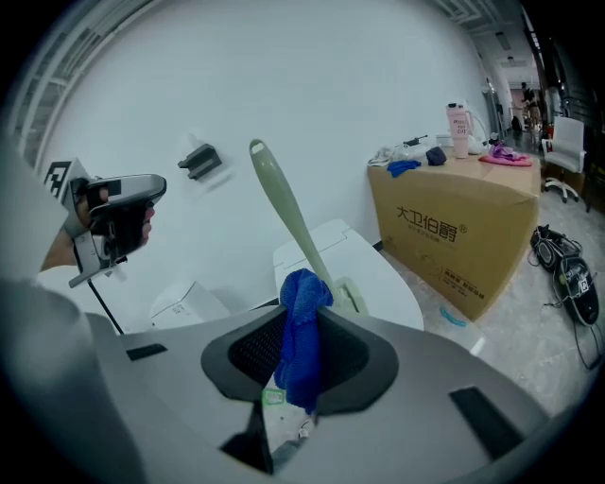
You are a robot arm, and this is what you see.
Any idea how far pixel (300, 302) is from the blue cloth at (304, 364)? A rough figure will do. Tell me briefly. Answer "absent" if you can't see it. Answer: It's about 48 mm.
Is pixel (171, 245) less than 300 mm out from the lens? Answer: no
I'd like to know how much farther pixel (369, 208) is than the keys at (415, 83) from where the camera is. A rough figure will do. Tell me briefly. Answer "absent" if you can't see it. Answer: absent
